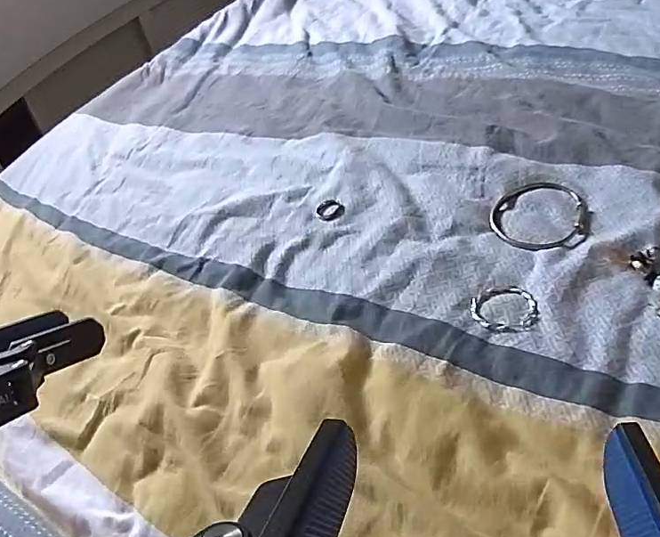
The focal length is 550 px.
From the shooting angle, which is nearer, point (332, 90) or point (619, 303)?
point (619, 303)

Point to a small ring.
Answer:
(331, 209)

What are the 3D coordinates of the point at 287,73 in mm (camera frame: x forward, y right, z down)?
(745, -70, -272)

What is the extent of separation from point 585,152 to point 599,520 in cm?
29.7

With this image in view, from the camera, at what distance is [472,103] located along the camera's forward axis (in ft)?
1.685

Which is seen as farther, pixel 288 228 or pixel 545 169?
pixel 288 228

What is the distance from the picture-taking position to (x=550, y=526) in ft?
0.717

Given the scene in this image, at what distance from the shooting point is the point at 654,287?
0.292 m

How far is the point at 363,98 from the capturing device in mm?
597

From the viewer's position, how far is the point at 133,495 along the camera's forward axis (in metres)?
0.311

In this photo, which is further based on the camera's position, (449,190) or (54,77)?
(54,77)

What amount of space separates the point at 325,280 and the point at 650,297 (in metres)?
0.217

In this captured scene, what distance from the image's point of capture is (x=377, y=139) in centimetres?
50.9

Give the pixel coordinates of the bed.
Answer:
(558, 58)

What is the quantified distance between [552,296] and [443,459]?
0.125 metres

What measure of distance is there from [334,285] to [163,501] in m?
0.184

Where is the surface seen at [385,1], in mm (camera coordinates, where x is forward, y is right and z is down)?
(893, 74, -472)

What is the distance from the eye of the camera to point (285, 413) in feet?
1.028

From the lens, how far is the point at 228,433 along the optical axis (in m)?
0.321
